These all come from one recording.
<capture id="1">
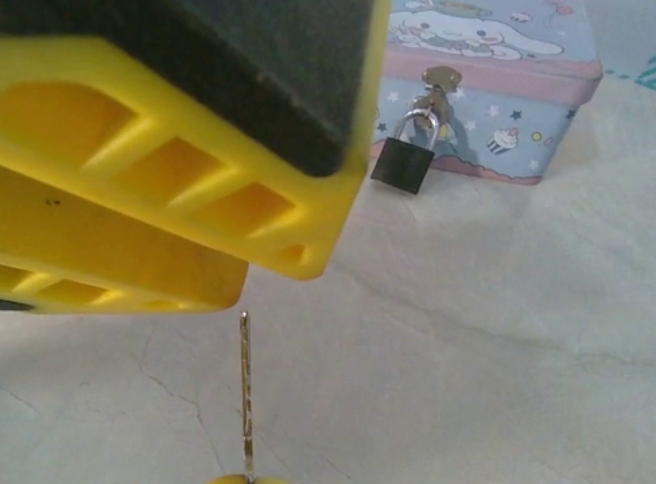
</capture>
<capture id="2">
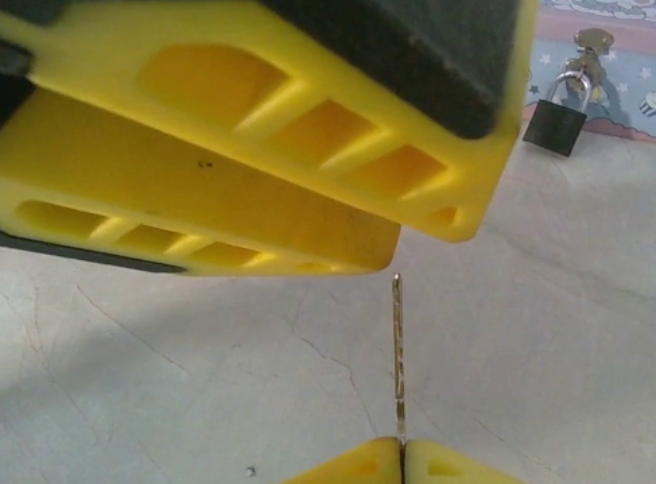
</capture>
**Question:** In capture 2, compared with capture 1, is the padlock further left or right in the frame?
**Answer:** right

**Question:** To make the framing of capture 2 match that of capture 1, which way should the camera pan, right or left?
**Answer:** right

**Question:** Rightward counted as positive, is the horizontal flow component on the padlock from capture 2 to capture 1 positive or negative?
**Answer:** negative

